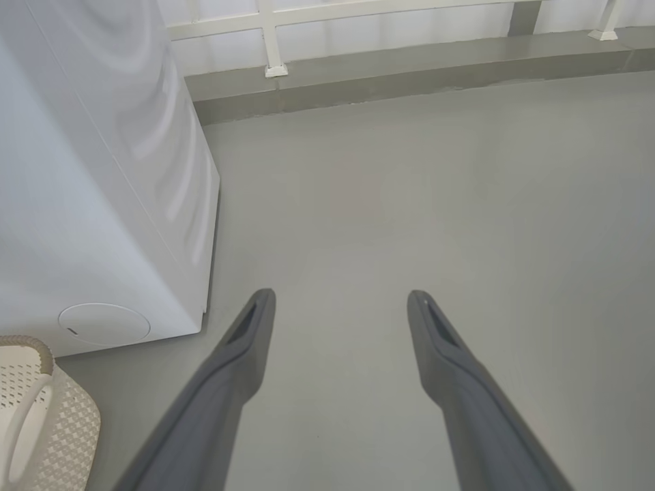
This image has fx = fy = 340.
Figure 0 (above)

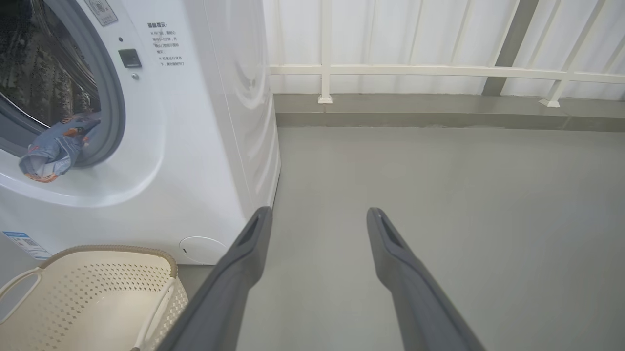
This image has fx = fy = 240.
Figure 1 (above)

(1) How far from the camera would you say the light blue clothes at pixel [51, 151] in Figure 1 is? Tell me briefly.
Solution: About 0.355 m.
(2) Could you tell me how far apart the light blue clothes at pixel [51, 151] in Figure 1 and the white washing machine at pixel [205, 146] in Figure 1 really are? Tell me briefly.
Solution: Around 0.245 m, point to point.
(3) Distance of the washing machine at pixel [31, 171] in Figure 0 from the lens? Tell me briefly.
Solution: Its depth is about 0.297 m.
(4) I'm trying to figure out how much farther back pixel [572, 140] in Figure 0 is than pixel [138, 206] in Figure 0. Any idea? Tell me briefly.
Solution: Pixel [572, 140] in Figure 0 is farther by 0.464 m.
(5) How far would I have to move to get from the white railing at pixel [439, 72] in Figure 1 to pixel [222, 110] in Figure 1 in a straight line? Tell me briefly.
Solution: I'd say 1.151 m.
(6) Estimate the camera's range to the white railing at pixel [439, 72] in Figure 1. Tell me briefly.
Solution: 1.113 m, roughly.
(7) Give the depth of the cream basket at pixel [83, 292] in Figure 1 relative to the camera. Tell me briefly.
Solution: It's 0.512 m away.
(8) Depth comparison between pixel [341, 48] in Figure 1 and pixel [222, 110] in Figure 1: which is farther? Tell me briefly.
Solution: That's pixel [341, 48] in Figure 1.
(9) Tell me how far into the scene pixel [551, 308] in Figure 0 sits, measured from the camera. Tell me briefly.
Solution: Close to 0.511 m.
